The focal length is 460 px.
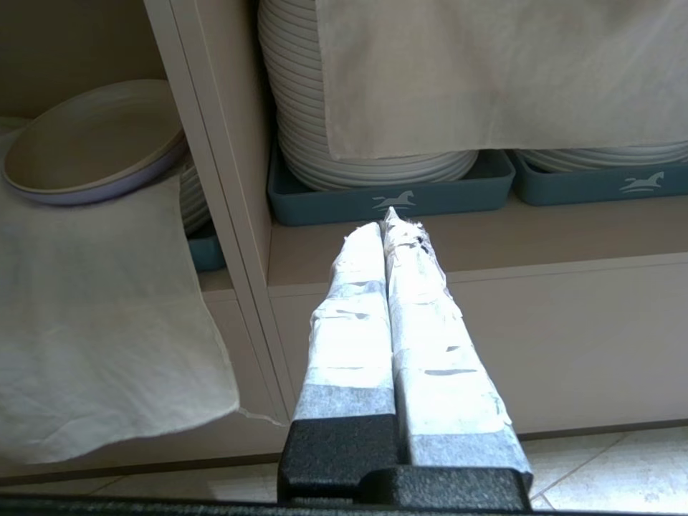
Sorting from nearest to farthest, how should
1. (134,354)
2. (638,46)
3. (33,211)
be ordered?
(638,46) → (33,211) → (134,354)

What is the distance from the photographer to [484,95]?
0.40 metres

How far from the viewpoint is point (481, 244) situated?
1.457 feet

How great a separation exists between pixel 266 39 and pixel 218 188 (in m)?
0.16

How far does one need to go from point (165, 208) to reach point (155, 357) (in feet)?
0.49

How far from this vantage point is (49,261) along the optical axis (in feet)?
1.36

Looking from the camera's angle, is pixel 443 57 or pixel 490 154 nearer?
pixel 443 57

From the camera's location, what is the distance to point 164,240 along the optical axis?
414mm

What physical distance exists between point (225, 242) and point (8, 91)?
1.585 ft

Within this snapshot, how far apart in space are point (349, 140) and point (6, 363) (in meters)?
0.39

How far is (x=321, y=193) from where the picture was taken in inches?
17.89

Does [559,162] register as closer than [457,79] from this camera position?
No

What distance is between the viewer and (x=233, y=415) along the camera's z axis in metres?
0.57

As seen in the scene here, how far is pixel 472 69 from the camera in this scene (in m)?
0.38

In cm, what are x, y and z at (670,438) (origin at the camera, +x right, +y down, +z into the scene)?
(47.5, 26.3, 66.0)

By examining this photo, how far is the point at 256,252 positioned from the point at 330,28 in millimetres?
191

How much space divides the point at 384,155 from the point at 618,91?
0.683ft

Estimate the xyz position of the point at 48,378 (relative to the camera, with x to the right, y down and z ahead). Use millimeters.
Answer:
(-293, 120, 454)

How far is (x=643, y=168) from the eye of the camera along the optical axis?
0.46 meters

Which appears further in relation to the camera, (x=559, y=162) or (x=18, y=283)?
(x=559, y=162)

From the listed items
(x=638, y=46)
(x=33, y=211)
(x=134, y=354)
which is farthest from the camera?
(x=134, y=354)

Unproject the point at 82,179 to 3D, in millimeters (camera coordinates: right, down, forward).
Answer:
(-244, -73, 428)

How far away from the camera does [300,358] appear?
49.7 cm
